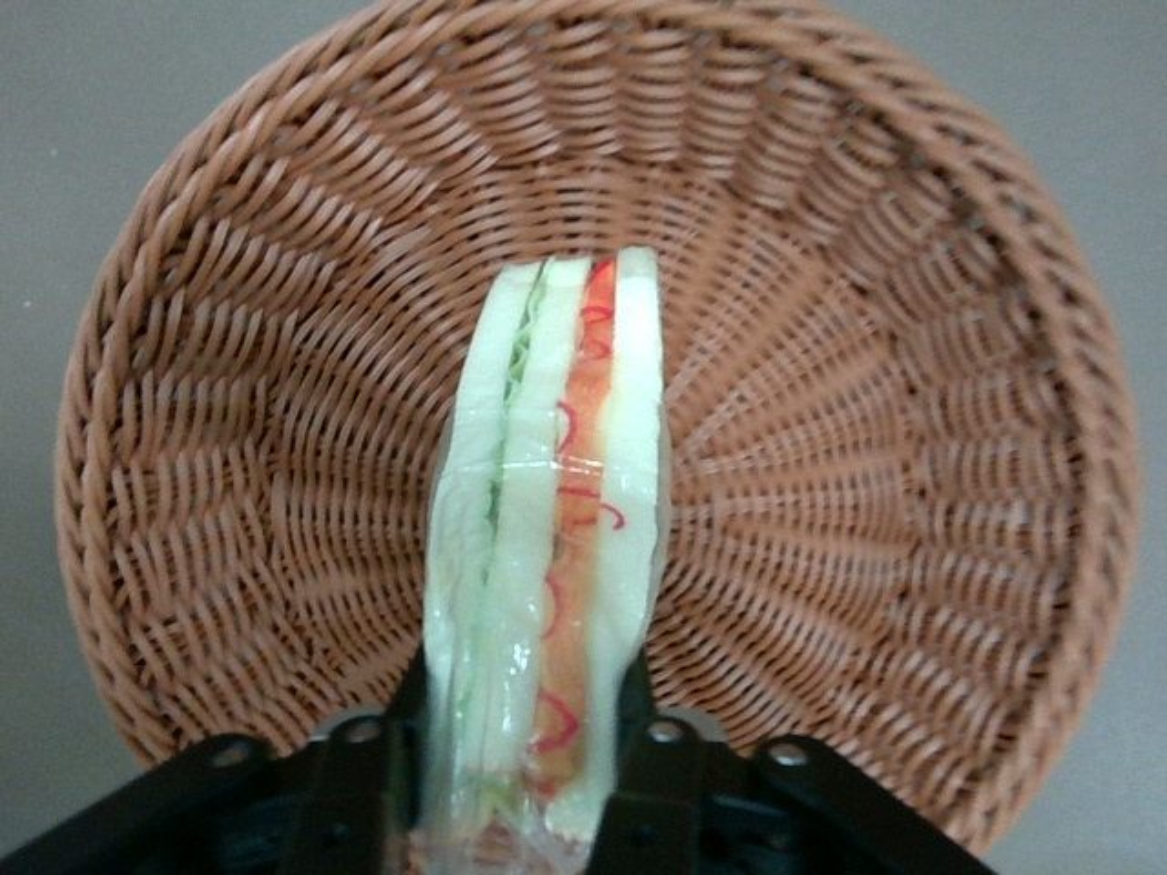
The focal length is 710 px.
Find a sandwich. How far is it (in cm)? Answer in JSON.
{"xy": [549, 529], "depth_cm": 14.6}
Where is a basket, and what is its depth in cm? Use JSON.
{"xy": [874, 418], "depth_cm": 22.7}
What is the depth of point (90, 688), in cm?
25.9
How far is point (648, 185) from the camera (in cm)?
22.0
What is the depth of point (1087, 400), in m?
0.182
